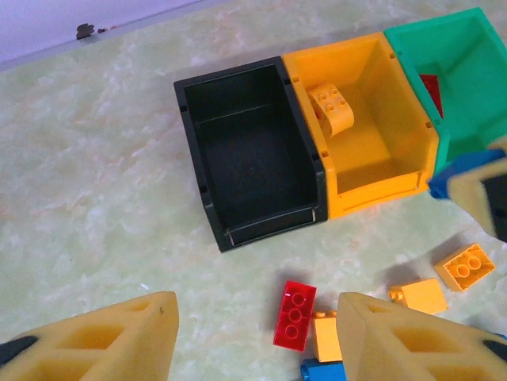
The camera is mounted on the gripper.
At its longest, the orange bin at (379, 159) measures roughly 0.181 m.
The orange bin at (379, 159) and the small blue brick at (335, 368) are 0.239 m apart.
